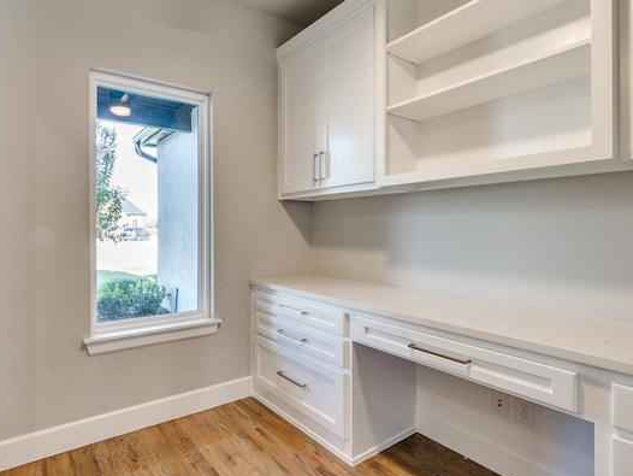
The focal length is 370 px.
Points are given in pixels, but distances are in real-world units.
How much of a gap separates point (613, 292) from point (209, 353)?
2.19 meters

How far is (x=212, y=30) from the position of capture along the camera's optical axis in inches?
95.2

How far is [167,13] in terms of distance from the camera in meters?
2.25

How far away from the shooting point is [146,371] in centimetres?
222

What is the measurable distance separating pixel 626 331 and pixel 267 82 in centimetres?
246

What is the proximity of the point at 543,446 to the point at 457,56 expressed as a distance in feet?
6.10

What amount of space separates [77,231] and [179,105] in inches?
40.1

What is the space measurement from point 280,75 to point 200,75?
1.94 ft

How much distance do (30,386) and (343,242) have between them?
1.94 metres

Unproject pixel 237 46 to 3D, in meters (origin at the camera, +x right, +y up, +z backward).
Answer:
(-0.54, 1.32, -2.53)

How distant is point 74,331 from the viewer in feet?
6.56

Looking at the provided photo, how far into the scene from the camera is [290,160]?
2.60 m

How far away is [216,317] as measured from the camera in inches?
98.0

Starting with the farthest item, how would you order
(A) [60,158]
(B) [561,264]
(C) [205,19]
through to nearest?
(C) [205,19], (A) [60,158], (B) [561,264]

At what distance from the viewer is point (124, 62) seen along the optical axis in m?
2.11

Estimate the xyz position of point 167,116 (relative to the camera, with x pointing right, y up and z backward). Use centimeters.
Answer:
(-96, 79, -238)

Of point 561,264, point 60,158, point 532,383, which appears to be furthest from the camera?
point 60,158

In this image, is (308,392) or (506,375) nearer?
(506,375)

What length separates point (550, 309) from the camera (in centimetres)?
162

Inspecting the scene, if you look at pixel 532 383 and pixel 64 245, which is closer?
pixel 532 383

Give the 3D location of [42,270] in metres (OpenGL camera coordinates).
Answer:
(-1.41, -0.17, -1.91)

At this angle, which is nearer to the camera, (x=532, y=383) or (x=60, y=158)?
(x=532, y=383)

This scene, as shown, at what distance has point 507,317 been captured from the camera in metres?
1.50
